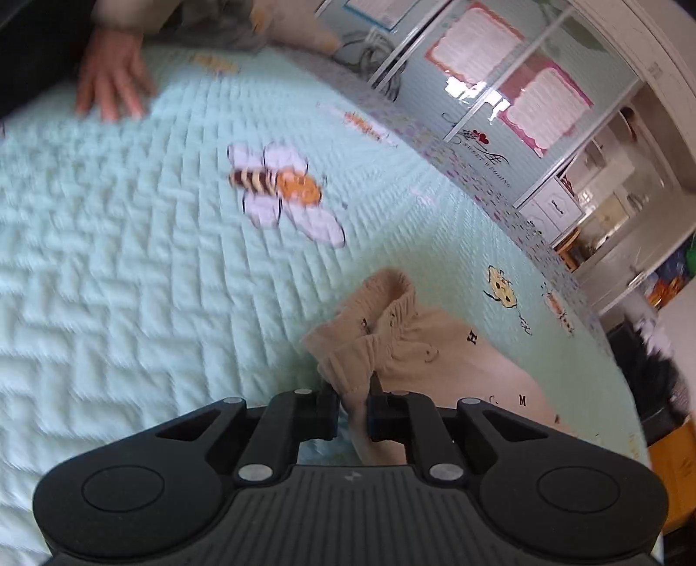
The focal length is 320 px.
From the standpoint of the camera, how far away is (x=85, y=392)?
93 millimetres

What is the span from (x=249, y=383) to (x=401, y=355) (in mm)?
94

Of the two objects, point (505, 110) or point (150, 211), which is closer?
point (150, 211)

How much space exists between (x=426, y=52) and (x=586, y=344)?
7.009ft

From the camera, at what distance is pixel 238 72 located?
0.424 m

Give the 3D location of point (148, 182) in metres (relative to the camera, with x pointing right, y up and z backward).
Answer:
(-0.137, 0.080, -0.178)

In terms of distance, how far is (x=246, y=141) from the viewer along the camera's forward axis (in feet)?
0.931

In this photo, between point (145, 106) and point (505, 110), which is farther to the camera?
point (505, 110)

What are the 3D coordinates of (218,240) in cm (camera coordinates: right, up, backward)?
(-8.3, 3.7, -18.7)

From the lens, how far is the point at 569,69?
1.423m

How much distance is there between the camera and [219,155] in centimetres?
24.4

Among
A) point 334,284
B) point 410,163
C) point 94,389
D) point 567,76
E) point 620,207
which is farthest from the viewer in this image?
point 620,207

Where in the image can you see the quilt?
(131,244)

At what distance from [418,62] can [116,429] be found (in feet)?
8.156

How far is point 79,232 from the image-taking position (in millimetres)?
127

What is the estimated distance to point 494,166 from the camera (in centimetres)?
200.7

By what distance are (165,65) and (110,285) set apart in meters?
0.399

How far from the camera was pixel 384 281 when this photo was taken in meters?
0.216
